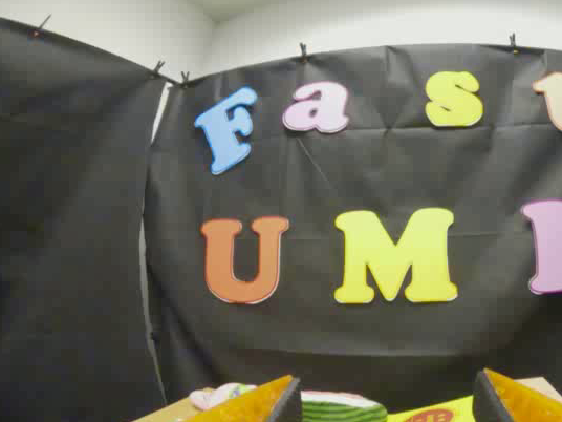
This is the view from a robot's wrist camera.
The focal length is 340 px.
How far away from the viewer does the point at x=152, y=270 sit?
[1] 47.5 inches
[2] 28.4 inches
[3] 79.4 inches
1
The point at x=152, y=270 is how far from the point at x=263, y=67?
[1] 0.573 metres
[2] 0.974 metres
2
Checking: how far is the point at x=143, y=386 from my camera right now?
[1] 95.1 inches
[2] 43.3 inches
2
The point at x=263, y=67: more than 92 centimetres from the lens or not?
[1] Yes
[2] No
1
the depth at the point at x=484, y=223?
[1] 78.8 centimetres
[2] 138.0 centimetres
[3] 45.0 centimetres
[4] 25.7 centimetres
1
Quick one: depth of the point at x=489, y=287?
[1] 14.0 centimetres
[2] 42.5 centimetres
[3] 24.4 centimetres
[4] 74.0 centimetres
4
